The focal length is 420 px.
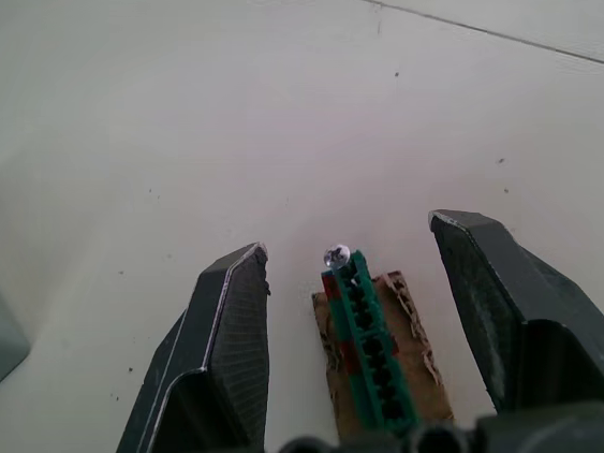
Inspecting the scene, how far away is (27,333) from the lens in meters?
0.16

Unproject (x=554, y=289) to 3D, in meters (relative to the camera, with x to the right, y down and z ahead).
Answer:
(0.039, 0.010, 0.063)

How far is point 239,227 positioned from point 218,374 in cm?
8.5

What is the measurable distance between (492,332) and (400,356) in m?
0.04

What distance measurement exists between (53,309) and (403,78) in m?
0.16

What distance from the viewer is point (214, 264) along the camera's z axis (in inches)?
3.38

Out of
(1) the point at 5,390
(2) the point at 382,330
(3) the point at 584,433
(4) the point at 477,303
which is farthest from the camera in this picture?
(1) the point at 5,390

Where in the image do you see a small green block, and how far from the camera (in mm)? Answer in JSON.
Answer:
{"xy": [368, 342], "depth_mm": 107}

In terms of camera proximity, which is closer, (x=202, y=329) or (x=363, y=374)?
(x=202, y=329)

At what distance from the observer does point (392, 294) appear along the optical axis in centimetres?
11.3

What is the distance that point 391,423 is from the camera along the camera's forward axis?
9.4cm

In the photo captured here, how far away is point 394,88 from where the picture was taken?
166mm

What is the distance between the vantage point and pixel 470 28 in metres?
0.17

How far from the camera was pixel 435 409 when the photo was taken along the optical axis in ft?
0.32

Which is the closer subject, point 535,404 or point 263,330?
point 535,404

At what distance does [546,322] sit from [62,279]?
0.17m

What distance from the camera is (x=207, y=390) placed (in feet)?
0.21

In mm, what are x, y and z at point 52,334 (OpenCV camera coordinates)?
(-91, 39, 154)
